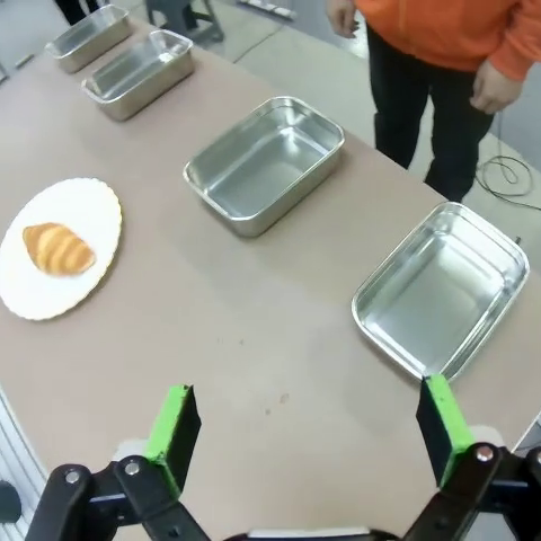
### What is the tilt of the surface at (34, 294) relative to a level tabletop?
11 deg

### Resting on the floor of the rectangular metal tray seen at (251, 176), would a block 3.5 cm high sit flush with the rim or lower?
yes

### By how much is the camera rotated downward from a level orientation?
64 deg

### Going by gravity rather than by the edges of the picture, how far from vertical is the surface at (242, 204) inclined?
89 deg

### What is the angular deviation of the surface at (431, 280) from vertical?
90 deg

